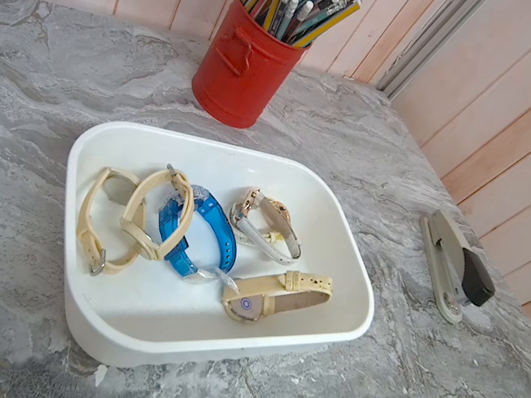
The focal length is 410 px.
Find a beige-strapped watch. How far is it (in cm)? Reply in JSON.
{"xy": [289, 291], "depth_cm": 31.3}
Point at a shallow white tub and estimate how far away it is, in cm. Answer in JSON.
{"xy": [144, 317], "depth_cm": 29.3}
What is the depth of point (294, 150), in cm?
51.5
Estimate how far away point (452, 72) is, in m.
0.74
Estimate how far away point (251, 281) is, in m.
0.33
